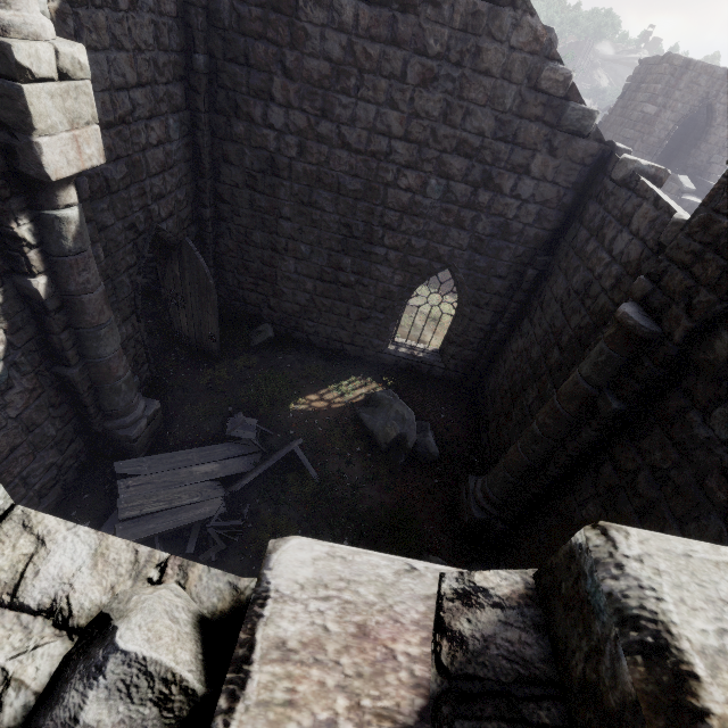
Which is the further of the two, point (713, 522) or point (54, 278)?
point (54, 278)

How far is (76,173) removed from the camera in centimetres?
466

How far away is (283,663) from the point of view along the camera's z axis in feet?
3.91

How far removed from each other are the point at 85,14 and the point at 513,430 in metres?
10.3

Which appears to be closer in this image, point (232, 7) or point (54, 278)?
point (54, 278)

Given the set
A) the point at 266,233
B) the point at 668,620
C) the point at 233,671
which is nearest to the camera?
the point at 668,620

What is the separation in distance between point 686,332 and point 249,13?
906 centimetres

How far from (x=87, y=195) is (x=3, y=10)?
2.13 m

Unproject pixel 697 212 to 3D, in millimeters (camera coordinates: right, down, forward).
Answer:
(4206, -1913, 4586)

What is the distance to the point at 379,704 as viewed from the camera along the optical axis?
116 centimetres

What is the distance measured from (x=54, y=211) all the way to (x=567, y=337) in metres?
8.65

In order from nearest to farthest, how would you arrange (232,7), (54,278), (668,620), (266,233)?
(668,620), (54,278), (232,7), (266,233)

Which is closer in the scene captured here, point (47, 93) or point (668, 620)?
point (668, 620)

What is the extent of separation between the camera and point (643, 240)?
5922 millimetres

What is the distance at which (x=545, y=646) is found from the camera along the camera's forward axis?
3.97ft

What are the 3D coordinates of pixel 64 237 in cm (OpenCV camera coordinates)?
(-403, -170, 489)

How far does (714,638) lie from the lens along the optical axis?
38.4 inches

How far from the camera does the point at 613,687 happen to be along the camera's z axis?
95 centimetres

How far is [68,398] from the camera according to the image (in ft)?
21.1

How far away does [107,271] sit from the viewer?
20.2 ft

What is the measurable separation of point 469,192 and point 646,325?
17.0ft

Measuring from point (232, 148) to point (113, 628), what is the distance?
9.44 m

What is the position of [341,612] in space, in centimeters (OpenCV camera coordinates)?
(-8, 91, 133)
